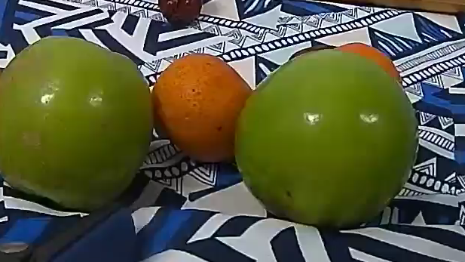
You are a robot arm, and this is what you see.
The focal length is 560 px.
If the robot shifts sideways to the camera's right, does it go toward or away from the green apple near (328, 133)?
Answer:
toward
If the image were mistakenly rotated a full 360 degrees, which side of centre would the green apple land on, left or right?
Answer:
right
